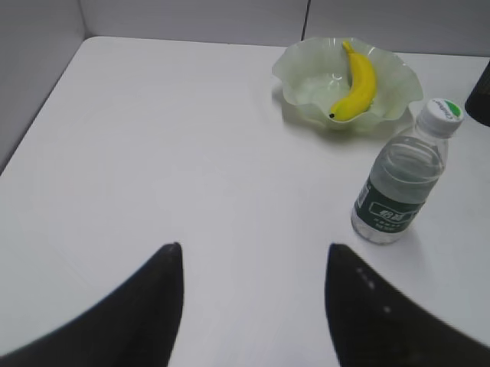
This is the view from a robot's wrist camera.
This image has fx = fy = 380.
If the hand keeps moving straight where it points, how far until the fingertips are level with the bottle at column 409, row 166 in centimeters? Round it.
22 cm.

left or right of the gripper, the bottle at column 409, row 166?
Right.

